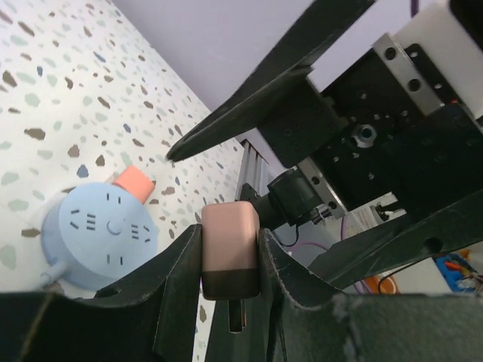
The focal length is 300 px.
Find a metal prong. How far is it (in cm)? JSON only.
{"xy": [235, 312], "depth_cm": 13.8}
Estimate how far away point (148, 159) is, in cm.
41.9
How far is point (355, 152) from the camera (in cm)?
17.5
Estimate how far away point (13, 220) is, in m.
0.24
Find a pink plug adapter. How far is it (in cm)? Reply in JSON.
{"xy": [230, 253], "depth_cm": 13.4}
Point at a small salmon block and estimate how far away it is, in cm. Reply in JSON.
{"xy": [134, 183], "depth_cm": 33.1}
